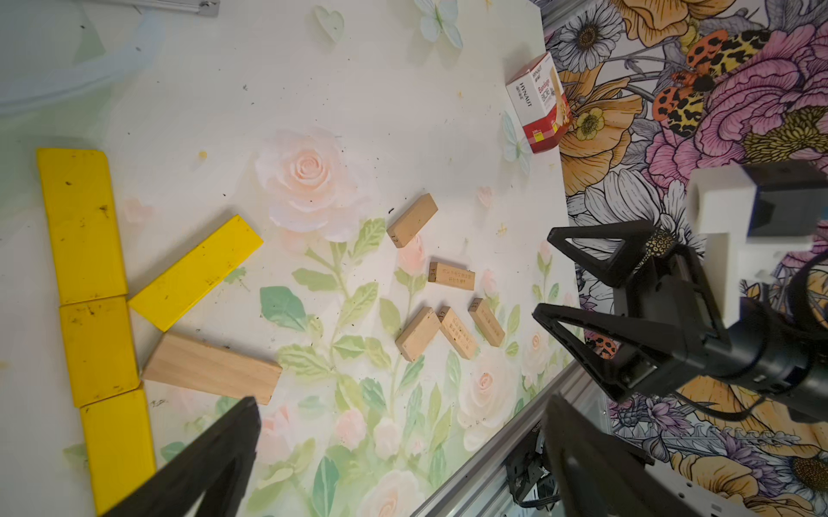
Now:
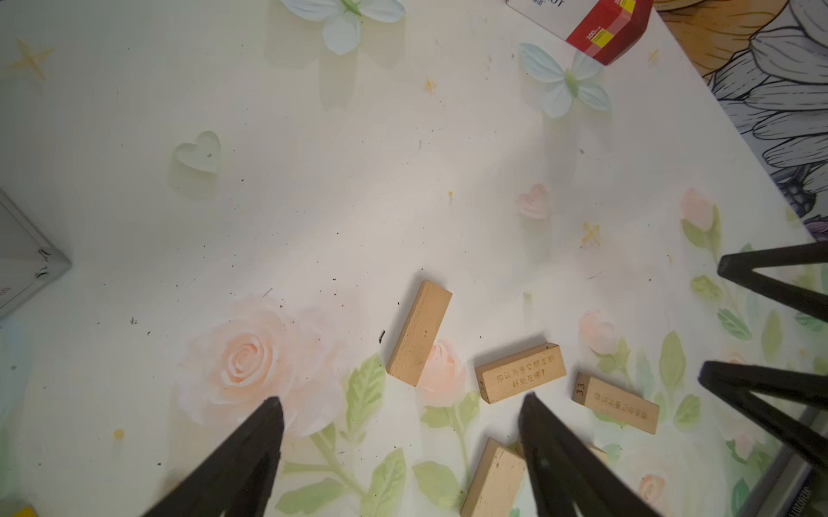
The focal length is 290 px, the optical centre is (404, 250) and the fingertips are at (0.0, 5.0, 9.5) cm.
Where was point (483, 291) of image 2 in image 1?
[448, 223]
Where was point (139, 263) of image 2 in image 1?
[262, 53]
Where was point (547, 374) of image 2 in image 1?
[465, 284]
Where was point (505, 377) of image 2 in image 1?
[447, 272]
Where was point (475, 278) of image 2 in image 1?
[447, 212]
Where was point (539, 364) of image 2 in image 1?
[464, 276]
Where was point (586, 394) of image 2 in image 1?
[477, 307]
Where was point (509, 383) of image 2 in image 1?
[447, 276]
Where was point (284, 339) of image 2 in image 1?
[337, 172]
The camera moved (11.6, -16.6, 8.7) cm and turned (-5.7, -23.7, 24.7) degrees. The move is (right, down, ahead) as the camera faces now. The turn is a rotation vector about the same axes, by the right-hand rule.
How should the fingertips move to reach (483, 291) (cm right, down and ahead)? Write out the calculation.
Match in image 1: (448, 223)
Lens distortion: small
With the camera's turn undone = (448, 223) rotated by (5.7, 23.7, -24.7) degrees = (559, 140)
Shift in y = 140 - 291 = -151 px
Pixels from centre = 140 - 250 = -110 px
Depth = (focal length * move down - pixels from centre * move ahead) / shift = (290 * (-16.6) - (-110) * 8.7) / (-151) = (-4814 - (-957)) / (-151) = -3857 / (-151) = 25.5 cm
Right of the camera ≈ 6.9 cm
Down from the camera ≈ 3.4 cm
From the fingertips = (right, down, depth) - fingertips = (6.9, 3.4, 25.5) - (0.0, 5.0, 9.5) = (6.9, -1.6, 16.0) cm
Between the fingers? no
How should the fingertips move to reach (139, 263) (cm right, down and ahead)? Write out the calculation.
Match in image 1: (262, 53)
Lens distortion: small
With the camera's turn undone = (262, 53) rotated by (5.7, 23.7, -24.7) degrees = (319, 91)
Shift in x = 319 - 139 = 180 px
Pixels from centre = 319 - 404 = -85 px
Depth = (focal length * move right - pixels from centre * move ahead) / shift = (290 * 11.6 - (-85) * 8.7) / 180 = (3364 - (-739.5)) / 180 = 4103.5 / 180 = 22.8 cm
Right of the camera = (x - centre x) * depth / focal length = (139 - 404) * 22.8 / 290 = -20.8 cm
Down from the camera = (y - centre y) * depth / focal length = (263 - 250) * 22.8 / 290 = 1.0 cm
From the fingertips = (right, down, depth) - fingertips = (-20.8, 1.0, 22.8) - (0.0, 5.0, 9.5) = (-20.8, -4.0, 13.3) cm
Between the fingers? no
